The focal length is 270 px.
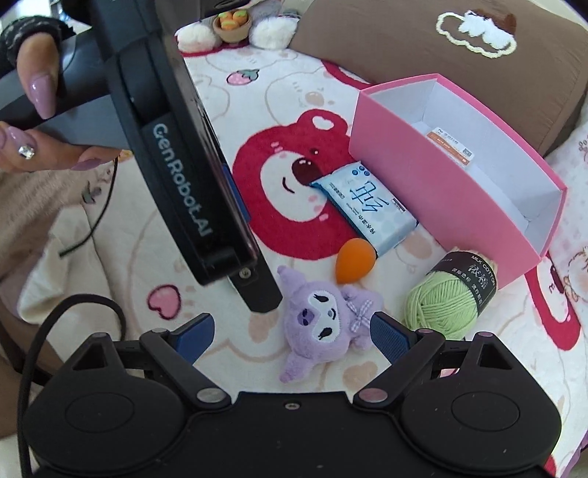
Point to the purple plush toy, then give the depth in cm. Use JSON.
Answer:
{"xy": [323, 324], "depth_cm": 23.0}

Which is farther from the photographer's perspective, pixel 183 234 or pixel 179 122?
pixel 183 234

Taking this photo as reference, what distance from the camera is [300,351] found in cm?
22.5

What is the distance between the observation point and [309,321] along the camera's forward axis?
0.234 m

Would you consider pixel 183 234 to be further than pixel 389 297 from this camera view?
No

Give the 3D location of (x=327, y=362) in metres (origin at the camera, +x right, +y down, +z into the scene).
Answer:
(0.034, 0.103, 0.248)

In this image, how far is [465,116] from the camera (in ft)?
1.133

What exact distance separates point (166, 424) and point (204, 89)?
21.98 inches

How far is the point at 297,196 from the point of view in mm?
339

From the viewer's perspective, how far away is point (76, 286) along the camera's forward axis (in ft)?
0.775

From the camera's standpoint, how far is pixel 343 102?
1.450ft

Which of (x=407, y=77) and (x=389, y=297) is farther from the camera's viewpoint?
(x=407, y=77)

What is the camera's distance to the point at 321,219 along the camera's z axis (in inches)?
12.83

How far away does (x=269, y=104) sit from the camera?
1.408 feet

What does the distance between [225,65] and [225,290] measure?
0.520 metres

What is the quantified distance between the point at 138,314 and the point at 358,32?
24.53 inches

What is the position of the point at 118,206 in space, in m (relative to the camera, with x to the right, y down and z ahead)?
(-0.227, -0.063, 0.301)

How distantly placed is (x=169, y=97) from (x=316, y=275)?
24.8 cm
